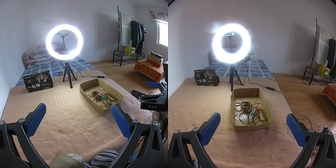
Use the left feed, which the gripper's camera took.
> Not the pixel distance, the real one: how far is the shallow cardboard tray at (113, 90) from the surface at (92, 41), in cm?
Approximately 174.2 cm.
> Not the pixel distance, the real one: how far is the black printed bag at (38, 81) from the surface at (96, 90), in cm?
Approximately 45.8 cm.
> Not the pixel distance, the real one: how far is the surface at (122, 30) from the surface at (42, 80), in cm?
Approximately 214.5 cm.
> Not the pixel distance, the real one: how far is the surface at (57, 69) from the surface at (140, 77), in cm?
Approximately 164.6 cm.
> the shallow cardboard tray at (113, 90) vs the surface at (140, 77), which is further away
The surface at (140, 77).
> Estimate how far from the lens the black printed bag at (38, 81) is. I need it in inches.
Approximately 21.9 in.
